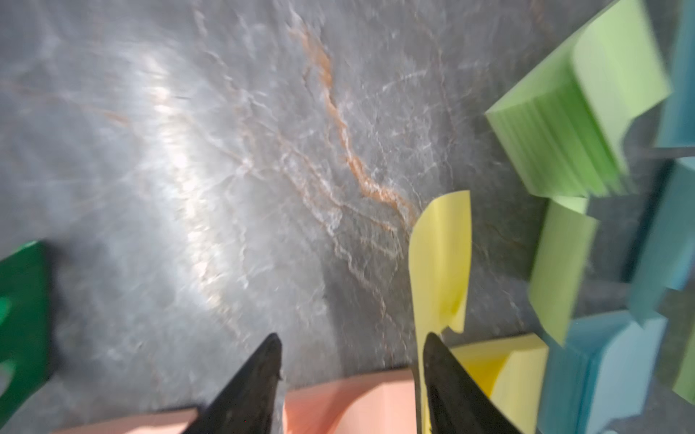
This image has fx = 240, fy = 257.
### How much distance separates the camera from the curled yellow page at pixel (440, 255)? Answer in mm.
~135 mm

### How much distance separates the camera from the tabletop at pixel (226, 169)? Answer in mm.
~110 mm

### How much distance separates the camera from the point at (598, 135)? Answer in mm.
~92 mm

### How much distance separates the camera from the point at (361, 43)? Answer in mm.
~106 mm

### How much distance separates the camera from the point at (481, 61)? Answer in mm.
~114 mm

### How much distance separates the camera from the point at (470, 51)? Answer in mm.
~112 mm

